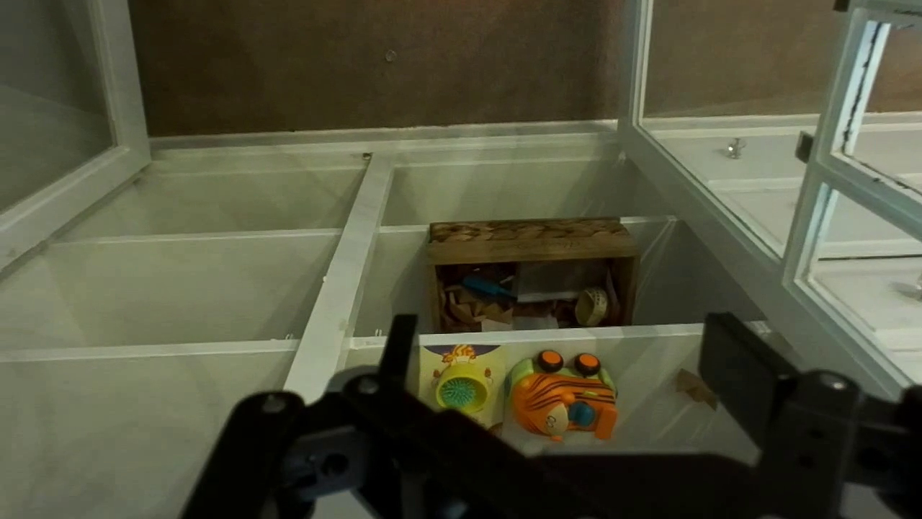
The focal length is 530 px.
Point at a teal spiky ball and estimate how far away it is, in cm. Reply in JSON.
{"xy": [459, 388], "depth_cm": 59.4}
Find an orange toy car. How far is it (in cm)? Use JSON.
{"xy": [565, 397], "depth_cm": 55.9}
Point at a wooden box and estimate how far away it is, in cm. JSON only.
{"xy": [578, 238], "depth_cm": 75.7}
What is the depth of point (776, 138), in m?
1.002
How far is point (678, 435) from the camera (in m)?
0.662
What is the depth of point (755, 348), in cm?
13.2
